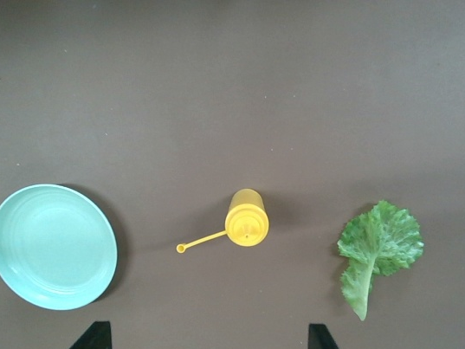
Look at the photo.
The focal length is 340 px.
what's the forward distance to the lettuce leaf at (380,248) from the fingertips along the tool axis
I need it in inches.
The lettuce leaf at (380,248) is 12 in ahead.

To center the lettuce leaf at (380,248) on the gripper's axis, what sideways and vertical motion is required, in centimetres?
You'd move 22 cm to the right and 3 cm down.

